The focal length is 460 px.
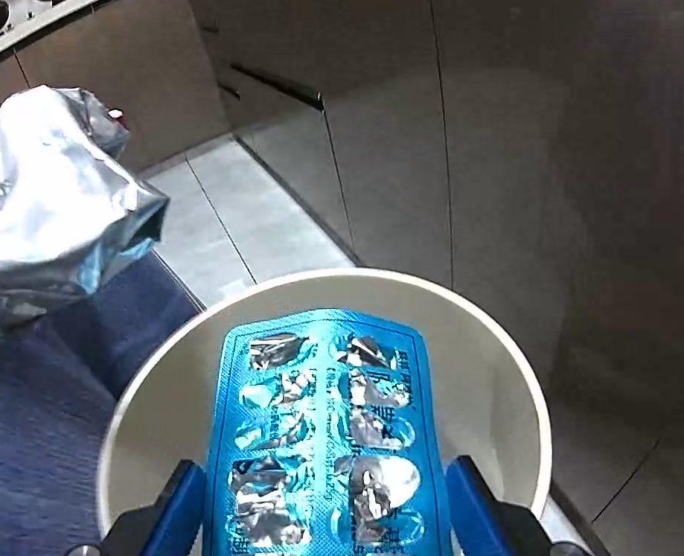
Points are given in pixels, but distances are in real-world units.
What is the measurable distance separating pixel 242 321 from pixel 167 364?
0.159 ft

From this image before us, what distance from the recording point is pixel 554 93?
0.990ft

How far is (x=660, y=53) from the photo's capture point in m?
0.200

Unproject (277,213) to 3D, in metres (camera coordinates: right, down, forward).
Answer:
(-0.174, -0.178, 1.248)

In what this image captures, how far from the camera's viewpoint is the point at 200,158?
167.2cm

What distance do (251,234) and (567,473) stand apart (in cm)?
94.9

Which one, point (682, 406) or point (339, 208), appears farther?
point (339, 208)

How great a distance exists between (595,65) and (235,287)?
912mm

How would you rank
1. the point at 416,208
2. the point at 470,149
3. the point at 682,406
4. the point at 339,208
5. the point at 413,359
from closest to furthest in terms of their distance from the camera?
the point at 413,359 < the point at 682,406 < the point at 470,149 < the point at 416,208 < the point at 339,208

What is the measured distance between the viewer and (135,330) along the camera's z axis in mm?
252

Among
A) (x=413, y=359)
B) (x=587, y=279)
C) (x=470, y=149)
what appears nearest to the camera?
(x=413, y=359)

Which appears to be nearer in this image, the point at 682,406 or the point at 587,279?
the point at 682,406

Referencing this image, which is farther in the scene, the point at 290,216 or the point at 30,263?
the point at 290,216

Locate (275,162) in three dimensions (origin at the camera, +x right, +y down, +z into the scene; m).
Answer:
(-0.184, -0.330, 1.264)

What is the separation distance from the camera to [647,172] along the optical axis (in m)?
0.253

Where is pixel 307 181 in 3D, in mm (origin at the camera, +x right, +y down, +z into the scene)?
(-80, -227, 1063)

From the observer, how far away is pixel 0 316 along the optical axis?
0.089 meters

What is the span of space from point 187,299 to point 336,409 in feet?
0.705

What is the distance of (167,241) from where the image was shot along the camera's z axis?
1263 mm

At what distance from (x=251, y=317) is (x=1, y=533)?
0.561ft

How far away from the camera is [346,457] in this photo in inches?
4.19

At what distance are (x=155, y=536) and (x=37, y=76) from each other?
1.739 meters

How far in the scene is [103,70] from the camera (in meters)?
1.352
